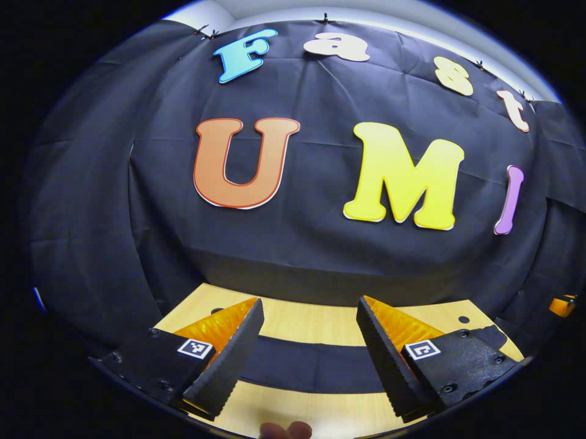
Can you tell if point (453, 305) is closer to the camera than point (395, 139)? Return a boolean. False
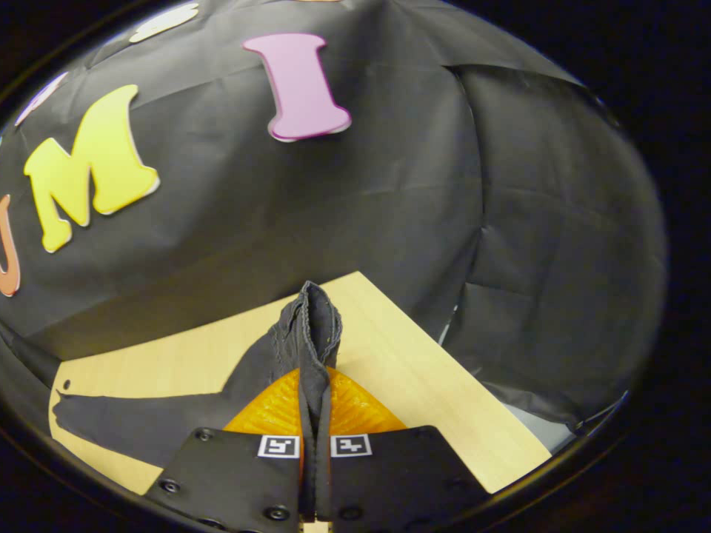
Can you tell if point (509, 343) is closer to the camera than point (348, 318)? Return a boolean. False
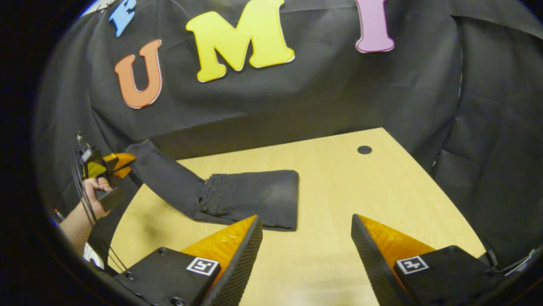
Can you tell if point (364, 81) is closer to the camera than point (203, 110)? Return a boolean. True
